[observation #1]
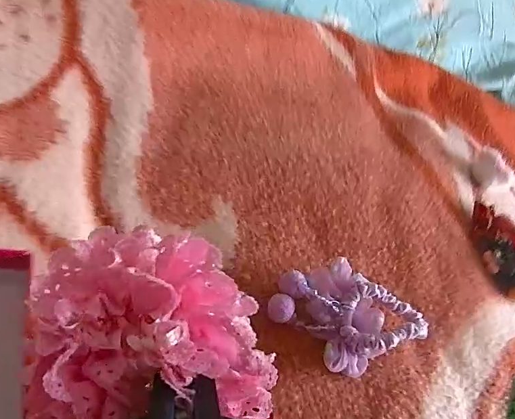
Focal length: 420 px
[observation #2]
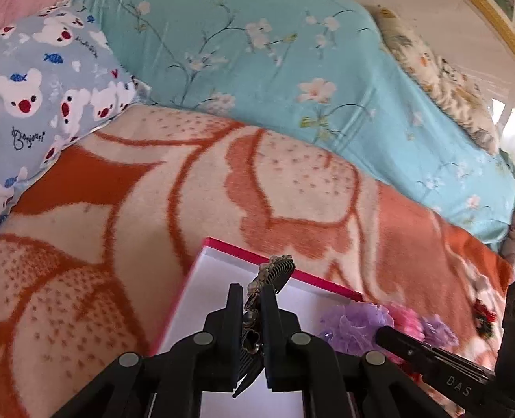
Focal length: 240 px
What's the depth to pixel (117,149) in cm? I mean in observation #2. I'd say 33.6 cm.
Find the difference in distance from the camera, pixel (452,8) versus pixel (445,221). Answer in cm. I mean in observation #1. Approximately 17.7 cm.
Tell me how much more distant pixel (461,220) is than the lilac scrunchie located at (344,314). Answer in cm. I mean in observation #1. I'd say 12.1 cm.
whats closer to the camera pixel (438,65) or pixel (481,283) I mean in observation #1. It's pixel (481,283).
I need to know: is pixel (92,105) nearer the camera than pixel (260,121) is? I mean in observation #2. Yes
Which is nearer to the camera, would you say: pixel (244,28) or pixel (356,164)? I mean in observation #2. It looks like pixel (244,28) is nearer.
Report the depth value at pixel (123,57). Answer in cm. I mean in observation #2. It's roughly 36.2 cm from the lens.
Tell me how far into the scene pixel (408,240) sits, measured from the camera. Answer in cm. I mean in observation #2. Roughly 43.7 cm from the viewpoint.
